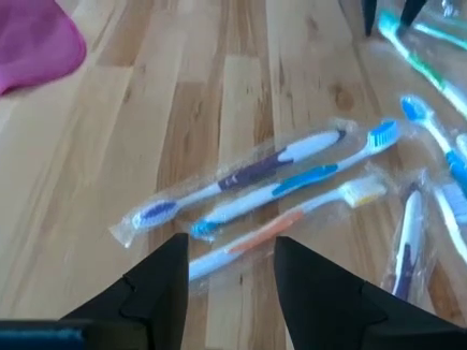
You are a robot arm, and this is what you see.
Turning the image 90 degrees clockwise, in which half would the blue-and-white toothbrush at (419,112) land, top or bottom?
bottom

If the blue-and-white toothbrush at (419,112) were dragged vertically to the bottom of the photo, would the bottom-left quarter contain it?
no

